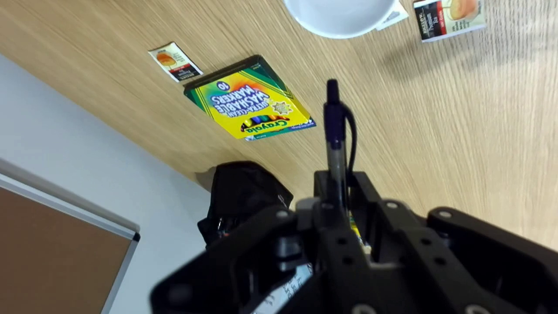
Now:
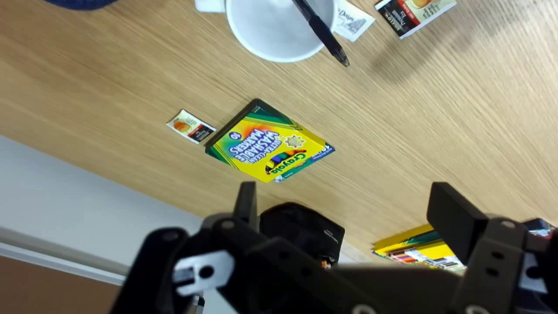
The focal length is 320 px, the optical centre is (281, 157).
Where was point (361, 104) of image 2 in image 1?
[359, 90]
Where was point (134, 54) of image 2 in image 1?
out of view
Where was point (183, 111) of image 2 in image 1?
[173, 45]
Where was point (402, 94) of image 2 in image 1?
[399, 92]
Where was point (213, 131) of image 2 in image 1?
[199, 75]
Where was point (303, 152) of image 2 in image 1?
[286, 120]
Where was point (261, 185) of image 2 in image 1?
[230, 140]
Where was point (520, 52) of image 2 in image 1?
[513, 86]
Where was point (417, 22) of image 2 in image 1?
[444, 32]
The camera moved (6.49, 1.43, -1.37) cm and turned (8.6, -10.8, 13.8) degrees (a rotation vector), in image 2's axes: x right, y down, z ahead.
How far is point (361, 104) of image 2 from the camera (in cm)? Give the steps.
Match in image 1: (359, 90)
Lens distortion: small
With the camera's turn undone = (359, 90) rotated by (-8.6, 10.8, -13.8) degrees = (410, 112)
Shift in x = 410 - 361 = 49 px
Pixels from centre = 410 - 281 = 129 px
Depth = (focal length · move right - pixels from centre · move ahead) / shift = (320 · 6.49 - 129 · (-1.37)) / 49 = (2076.8 - (-176.73)) / 49 = 2253.53 / 49 = 46.0 cm
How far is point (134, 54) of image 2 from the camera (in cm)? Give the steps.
Match in image 1: out of view, so can't triangulate
Estimated depth ≈ 42.5 cm
